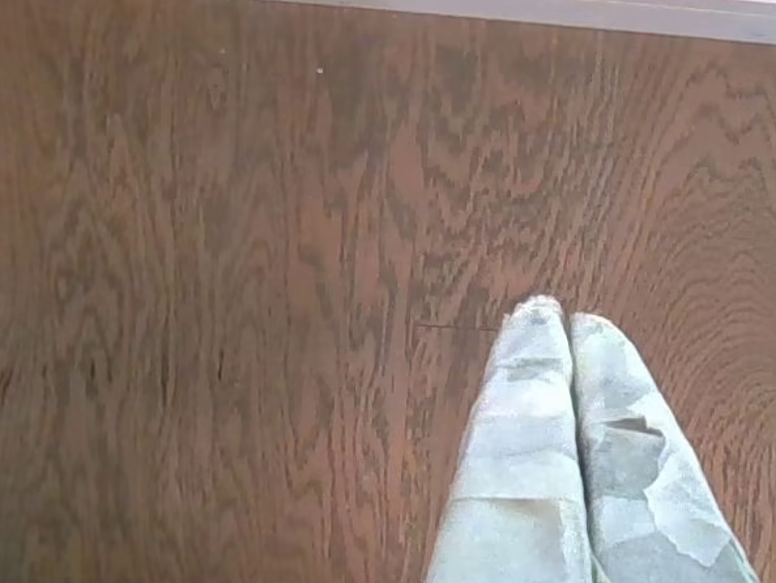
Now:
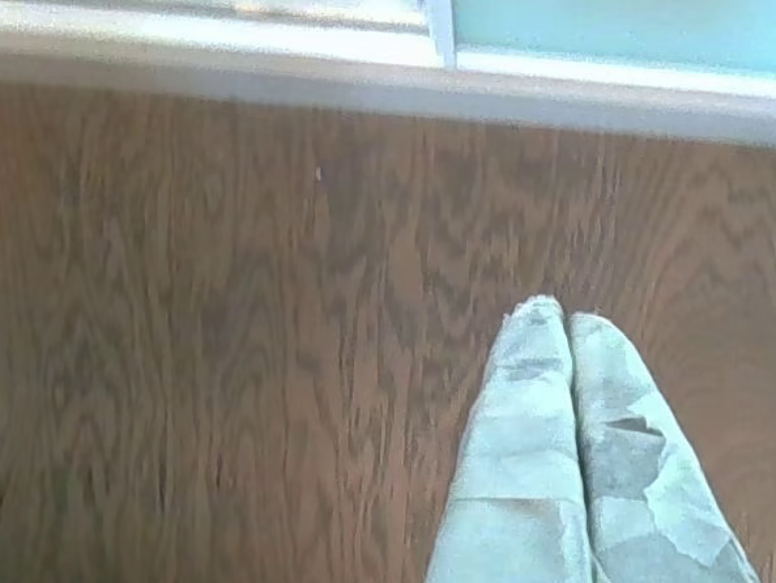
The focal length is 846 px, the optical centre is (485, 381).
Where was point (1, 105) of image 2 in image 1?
[6, 1]
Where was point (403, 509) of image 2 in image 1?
[403, 401]
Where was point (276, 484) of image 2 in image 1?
[277, 376]
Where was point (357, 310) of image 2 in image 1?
[358, 204]
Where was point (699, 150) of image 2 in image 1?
[697, 47]
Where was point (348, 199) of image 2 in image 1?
[349, 94]
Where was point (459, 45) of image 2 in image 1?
out of view
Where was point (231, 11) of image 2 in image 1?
out of view
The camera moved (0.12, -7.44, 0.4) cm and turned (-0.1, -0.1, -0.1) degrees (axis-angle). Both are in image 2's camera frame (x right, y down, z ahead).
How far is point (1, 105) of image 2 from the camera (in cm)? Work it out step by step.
Same point in image 1: (6, 1)
Lens distortion: small
Corrected for the turn = (6, 1) rotated by (0.1, 0.1, 0.1) degrees = (8, -1)
Shift in y = -1 - 105 = -106 px
Pixels from centre = -1 - 381 = -382 px
Depth = (focal length × move down - pixels from centre × move ahead) / shift = (846 × (-7.44) - (-382) × 0.4) / (-106) = (-6294.24 - (-152.8)) / (-106) = -6141.44 / (-106) = 57.9 cm
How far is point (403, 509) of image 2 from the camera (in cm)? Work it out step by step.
Same point in image 1: (403, 401)
Lens distortion: small
Corrected for the turn = (403, 401) rotated by (0.1, 0.1, 0.1) degrees = (404, 399)
Shift in y = 399 - 509 = -110 px
Pixels from centre = 399 - 381 = 18 px
Depth = (focal length × move down - pixels from centre × move ahead) / shift = (846 × (-7.44) - 18 × 0.4) / (-110) = (-6294.24 - 7.2) / (-110) = -6301.44 / (-110) = 57.3 cm
